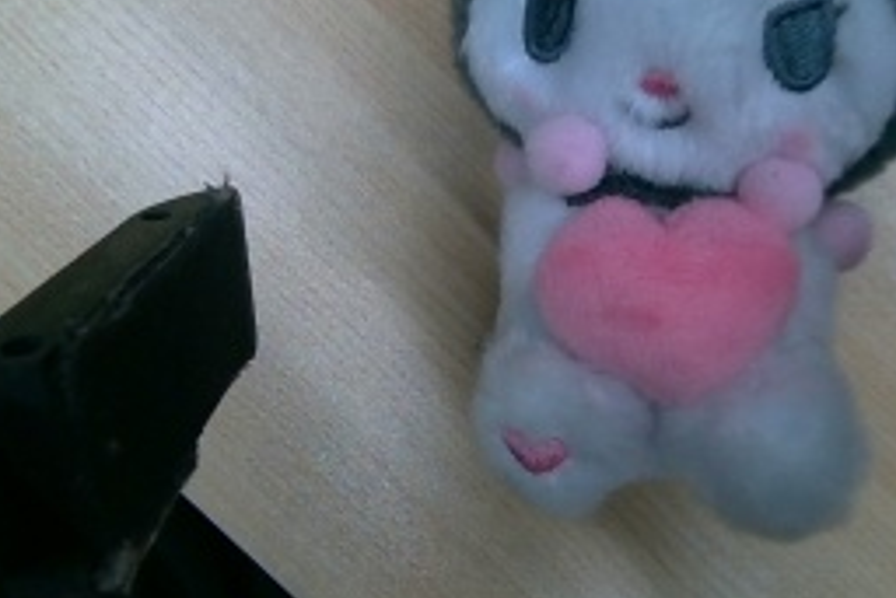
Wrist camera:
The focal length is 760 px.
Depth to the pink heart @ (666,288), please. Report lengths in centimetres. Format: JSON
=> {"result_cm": 8.8}
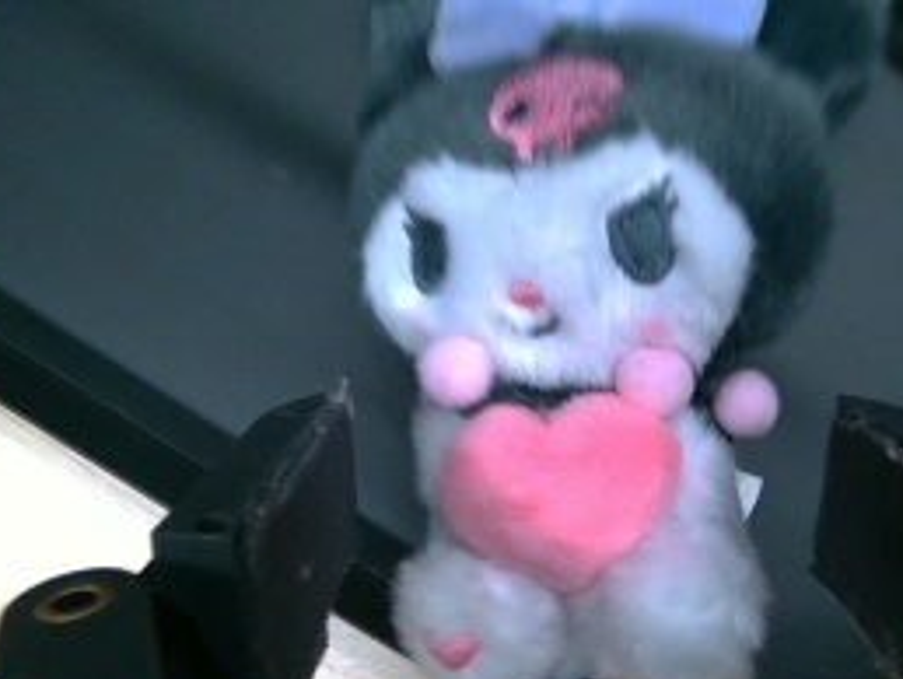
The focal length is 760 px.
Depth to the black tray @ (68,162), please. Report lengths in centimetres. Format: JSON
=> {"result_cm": 14.9}
